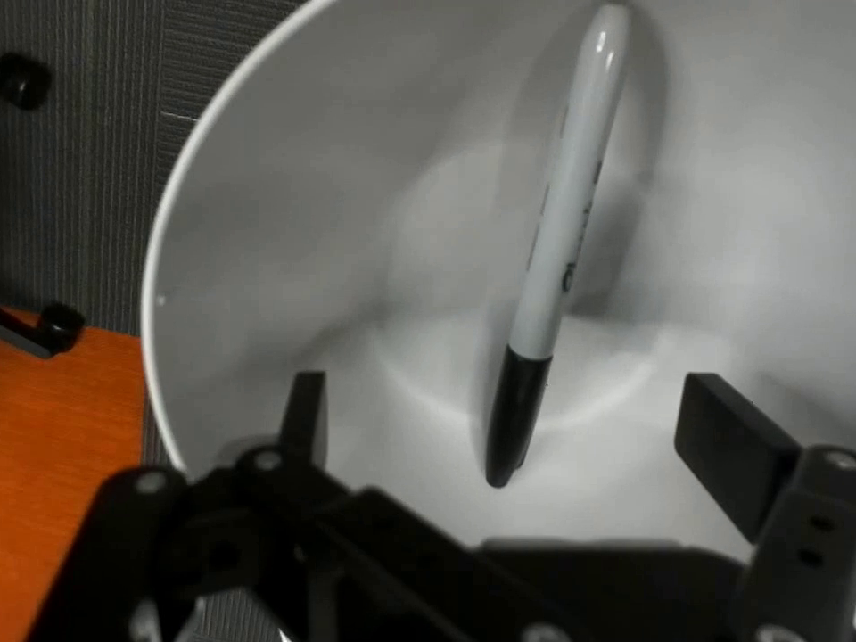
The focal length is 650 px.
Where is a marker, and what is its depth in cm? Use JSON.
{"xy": [596, 83], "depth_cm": 14.0}
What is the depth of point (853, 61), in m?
0.123
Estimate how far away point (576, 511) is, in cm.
19.8
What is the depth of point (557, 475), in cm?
20.3
